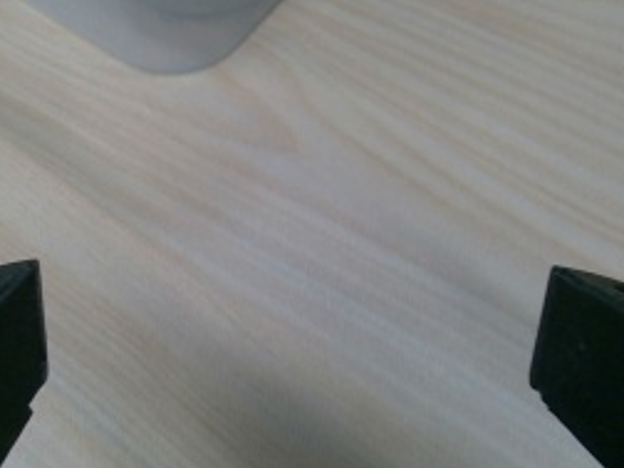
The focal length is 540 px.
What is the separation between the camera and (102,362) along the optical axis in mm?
141

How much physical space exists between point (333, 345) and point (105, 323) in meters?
0.064

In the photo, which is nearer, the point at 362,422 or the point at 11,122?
the point at 362,422

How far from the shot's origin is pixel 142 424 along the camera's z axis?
0.446 ft

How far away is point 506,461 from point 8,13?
0.710ft

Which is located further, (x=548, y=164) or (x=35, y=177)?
(x=548, y=164)

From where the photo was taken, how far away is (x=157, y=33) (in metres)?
0.187

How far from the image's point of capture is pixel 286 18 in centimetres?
19.6

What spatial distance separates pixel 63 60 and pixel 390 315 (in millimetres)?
139

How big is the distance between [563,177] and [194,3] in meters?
0.139

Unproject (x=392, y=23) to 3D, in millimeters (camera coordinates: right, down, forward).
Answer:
(28, -76, 200)

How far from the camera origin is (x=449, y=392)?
150 mm

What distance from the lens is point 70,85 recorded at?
0.175 meters

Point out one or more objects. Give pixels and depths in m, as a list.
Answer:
- box (182, 21): 0.190 m

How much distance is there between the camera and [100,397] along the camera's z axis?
0.137 m

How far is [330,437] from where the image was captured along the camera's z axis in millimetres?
141

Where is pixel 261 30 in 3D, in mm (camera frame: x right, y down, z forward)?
(-19, -73, 193)

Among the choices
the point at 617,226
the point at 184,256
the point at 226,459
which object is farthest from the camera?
the point at 617,226
